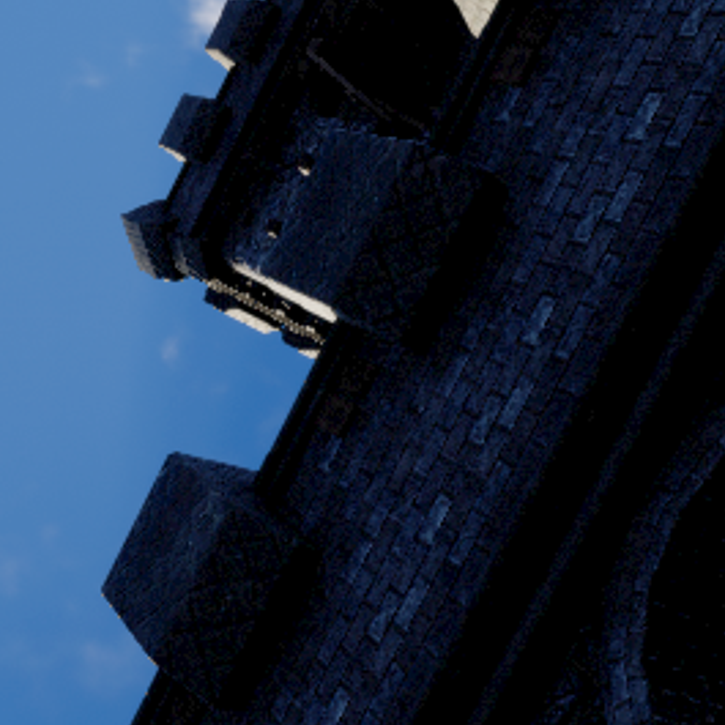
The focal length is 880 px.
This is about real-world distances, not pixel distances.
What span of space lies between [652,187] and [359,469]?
9.36ft

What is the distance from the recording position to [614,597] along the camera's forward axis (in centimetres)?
502

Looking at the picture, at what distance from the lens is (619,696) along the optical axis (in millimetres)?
4734

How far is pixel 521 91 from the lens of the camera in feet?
22.6

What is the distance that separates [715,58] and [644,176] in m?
0.84

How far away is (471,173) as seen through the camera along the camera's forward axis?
6.44 m

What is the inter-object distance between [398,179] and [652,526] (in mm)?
3205

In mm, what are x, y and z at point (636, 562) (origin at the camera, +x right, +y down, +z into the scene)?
(1660, 1213, 5009)

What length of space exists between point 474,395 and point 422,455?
57 cm

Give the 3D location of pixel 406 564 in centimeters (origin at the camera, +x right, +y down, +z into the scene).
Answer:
(31, 140, 585)

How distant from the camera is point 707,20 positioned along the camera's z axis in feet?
19.0

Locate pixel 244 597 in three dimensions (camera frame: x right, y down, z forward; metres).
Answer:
(-0.84, 1.75, 6.43)

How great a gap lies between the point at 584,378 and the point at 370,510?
192cm

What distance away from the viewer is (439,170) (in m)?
6.58

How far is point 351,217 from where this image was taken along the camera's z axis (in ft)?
22.8

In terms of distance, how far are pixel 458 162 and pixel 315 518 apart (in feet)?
9.28

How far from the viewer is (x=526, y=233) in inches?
246

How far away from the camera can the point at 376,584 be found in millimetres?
5988
